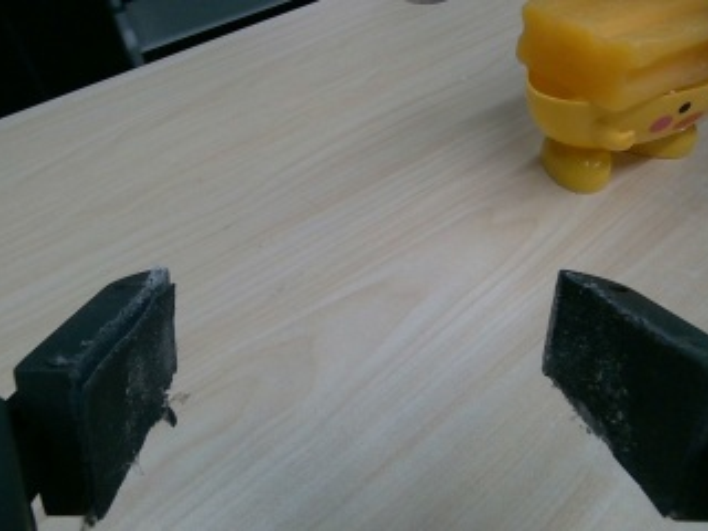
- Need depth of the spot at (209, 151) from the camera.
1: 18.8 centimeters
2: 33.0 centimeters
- 2
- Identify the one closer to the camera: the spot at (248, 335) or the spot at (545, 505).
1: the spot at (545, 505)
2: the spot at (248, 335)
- 1
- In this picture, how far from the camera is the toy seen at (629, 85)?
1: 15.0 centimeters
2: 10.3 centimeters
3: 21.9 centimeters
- 3
